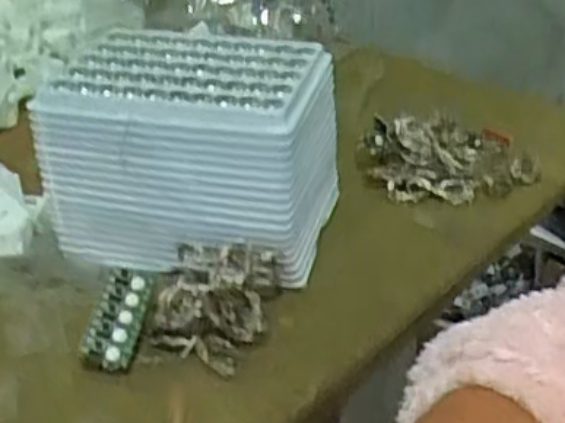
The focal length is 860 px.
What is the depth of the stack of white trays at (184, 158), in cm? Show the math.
Opposite edges: (35, 156), (336, 156)
Physical size ≈ 16.0 cm
Size in pixels = 336 - 35 = 301 px
Distance from the camera = focal length · physical size / size in pixels = 860 · 16.0 / 301 = 45.7 cm
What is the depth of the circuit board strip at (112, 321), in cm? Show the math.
Opposite edges: (133, 271), (100, 371)
Physical size ≈ 4.8 cm
Size in pixels = √((133 - 100)² + (371 - 271)²) = 105 px
Distance from the camera = focal length · physical size / size in pixels = 860 · 4.8 / 105 = 39.3 cm
